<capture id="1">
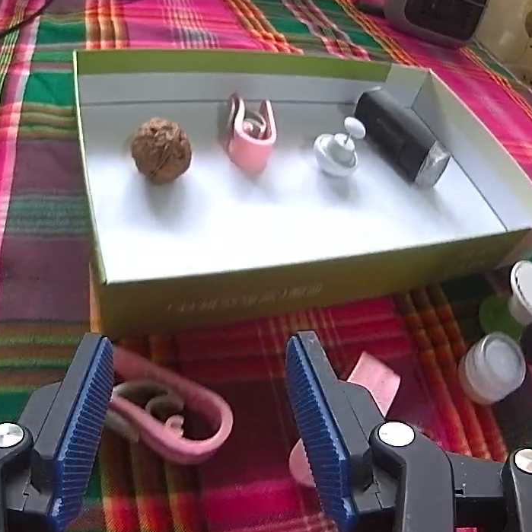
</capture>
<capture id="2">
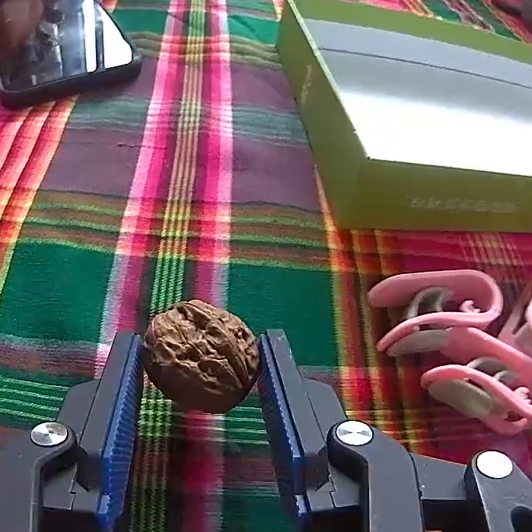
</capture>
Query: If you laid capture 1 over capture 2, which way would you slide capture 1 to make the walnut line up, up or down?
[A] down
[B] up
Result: [A]
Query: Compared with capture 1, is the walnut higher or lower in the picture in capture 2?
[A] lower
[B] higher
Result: [A]
